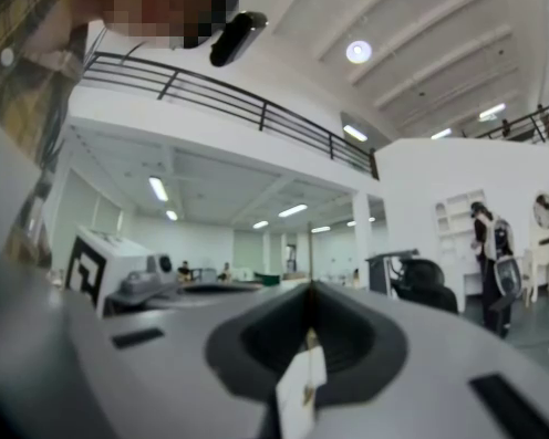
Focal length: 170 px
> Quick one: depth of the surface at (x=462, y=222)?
Roughly 165 cm from the viewpoint.
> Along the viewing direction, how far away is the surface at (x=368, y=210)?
Approximately 290 cm.
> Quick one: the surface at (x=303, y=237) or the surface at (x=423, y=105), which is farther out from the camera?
Probably the surface at (x=303, y=237).
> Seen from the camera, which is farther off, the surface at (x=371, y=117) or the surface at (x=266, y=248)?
I think the surface at (x=266, y=248).
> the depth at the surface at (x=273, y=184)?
312 cm, roughly.
